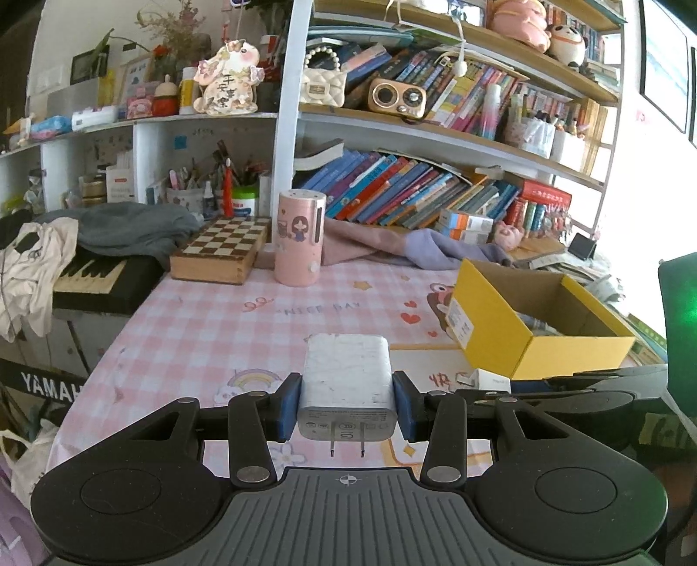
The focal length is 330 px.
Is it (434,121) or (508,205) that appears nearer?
(434,121)

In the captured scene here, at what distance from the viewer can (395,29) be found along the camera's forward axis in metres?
0.531

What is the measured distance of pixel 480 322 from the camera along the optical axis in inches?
16.90

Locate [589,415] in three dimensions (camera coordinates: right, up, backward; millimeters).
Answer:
(99, -48, -102)

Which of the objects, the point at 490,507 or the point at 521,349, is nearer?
the point at 490,507

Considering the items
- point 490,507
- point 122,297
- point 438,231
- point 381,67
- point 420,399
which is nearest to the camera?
point 490,507

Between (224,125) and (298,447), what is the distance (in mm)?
942

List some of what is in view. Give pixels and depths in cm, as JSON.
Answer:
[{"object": "keyboard", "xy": [92, 274], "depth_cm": 48.9}, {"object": "pink checked tablecloth", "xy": [209, 322], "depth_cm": 45.3}]

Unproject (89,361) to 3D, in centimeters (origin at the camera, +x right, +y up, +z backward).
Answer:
(-102.3, -23.9, -95.6)

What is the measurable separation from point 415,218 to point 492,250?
0.225 meters

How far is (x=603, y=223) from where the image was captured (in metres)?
0.782

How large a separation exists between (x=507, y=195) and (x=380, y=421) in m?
0.907

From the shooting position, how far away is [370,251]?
71.7 cm

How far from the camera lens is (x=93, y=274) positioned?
491 millimetres

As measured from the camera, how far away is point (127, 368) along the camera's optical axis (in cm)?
34.2

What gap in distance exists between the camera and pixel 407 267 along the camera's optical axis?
72.9 centimetres

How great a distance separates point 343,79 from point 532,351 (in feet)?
2.112

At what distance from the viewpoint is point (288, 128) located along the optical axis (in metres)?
0.623
